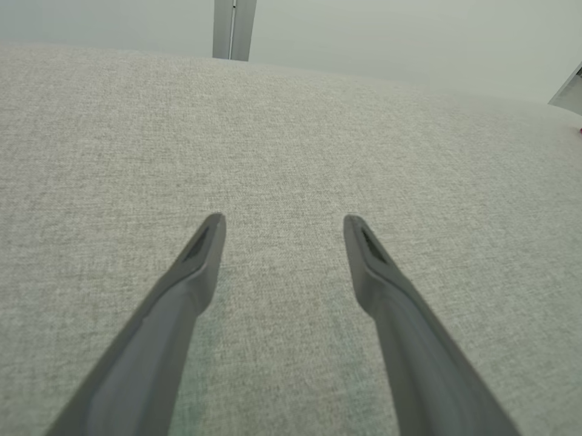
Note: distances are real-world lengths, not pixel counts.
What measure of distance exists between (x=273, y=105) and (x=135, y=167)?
0.388ft

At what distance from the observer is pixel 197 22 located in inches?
20.27

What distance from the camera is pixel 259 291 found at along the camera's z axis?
11.9 centimetres

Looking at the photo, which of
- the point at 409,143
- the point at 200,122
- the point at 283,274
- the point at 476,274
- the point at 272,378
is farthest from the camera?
the point at 409,143

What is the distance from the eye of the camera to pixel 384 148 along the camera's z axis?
0.700 feet

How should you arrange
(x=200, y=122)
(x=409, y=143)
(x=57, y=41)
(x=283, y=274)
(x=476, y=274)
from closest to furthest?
(x=283, y=274), (x=476, y=274), (x=200, y=122), (x=409, y=143), (x=57, y=41)

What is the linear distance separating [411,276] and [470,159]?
0.472ft

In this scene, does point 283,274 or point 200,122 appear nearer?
point 283,274

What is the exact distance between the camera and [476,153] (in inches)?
9.62

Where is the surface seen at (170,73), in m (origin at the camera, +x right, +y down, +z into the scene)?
(-0.098, -0.118, 0.229)

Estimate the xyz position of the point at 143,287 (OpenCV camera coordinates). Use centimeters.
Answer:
(-5.5, 2.6, 10.8)

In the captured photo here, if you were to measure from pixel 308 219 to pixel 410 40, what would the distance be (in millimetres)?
682

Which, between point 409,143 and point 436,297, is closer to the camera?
point 436,297

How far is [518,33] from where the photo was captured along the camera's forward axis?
0.700 m

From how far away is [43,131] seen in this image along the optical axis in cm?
14.9

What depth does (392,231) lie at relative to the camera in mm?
158

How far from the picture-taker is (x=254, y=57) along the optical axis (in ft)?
1.927

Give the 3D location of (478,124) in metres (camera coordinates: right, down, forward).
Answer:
(0.187, -0.094, 0.295)

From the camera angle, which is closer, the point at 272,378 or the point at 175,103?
the point at 272,378

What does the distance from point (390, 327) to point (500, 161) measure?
23.8 centimetres

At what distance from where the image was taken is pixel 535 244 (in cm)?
18.1

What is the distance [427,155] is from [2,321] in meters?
0.249

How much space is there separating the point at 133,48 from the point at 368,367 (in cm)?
63.0
